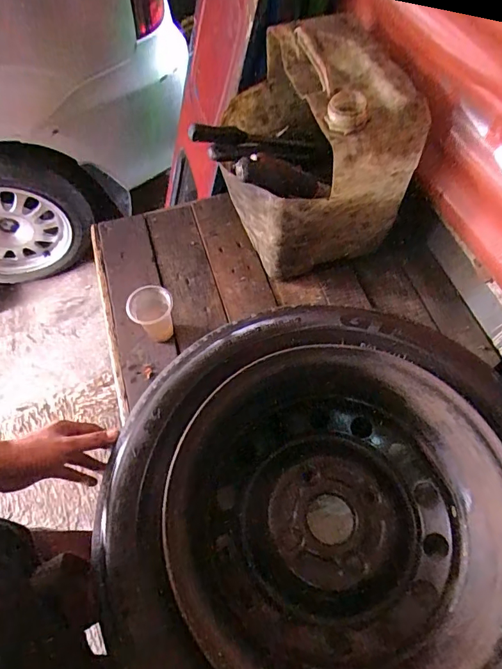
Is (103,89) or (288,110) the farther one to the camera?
(103,89)

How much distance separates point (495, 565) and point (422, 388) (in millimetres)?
199

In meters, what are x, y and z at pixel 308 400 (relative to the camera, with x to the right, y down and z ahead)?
(0.080, 0.090, 0.610)

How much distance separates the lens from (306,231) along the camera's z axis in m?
0.72

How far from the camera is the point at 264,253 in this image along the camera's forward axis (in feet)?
2.54

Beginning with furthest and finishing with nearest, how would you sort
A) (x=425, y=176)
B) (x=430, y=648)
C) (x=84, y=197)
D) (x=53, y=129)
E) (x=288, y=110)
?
(x=84, y=197)
(x=53, y=129)
(x=288, y=110)
(x=425, y=176)
(x=430, y=648)

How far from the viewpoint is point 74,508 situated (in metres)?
1.24

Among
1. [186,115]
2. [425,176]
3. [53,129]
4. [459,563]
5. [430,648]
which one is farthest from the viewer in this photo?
[53,129]

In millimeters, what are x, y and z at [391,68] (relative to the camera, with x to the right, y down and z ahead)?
(205, -389, 646)

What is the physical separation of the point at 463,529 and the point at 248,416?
0.951 feet

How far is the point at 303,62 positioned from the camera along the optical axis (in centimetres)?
69.2

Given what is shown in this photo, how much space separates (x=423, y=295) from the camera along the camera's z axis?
805mm

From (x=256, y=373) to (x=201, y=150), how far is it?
901 millimetres

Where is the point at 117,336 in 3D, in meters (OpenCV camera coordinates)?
(-0.234, 0.004, 0.777)

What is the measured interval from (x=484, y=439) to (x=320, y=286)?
1.339 feet

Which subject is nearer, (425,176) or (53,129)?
(425,176)

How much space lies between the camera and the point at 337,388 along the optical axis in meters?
0.60

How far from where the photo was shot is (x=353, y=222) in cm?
73.4

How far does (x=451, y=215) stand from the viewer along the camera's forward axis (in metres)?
0.70

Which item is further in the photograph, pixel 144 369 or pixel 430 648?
pixel 144 369

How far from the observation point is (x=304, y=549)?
54.9 centimetres

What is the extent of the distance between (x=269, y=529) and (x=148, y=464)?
0.596 feet

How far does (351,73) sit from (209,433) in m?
0.55
